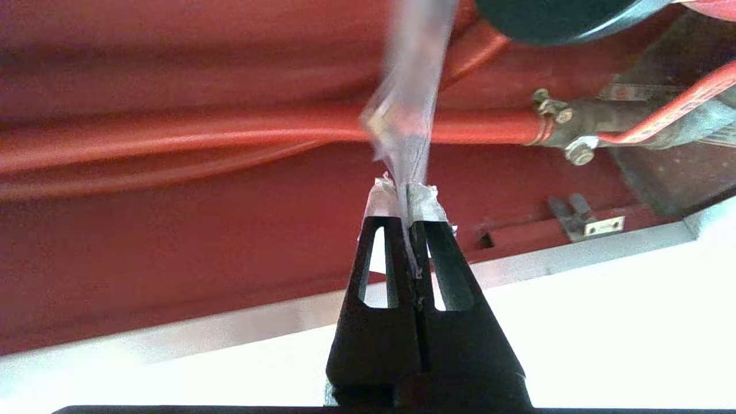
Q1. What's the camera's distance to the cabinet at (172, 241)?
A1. 9.8 inches.

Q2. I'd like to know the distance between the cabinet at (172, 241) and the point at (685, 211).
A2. 17.2 inches.

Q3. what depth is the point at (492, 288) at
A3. 10.7 inches.

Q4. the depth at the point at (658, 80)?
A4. 13.6 inches.

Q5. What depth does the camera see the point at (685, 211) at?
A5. 13.5 inches.

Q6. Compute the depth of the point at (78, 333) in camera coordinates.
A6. 8.4 inches.

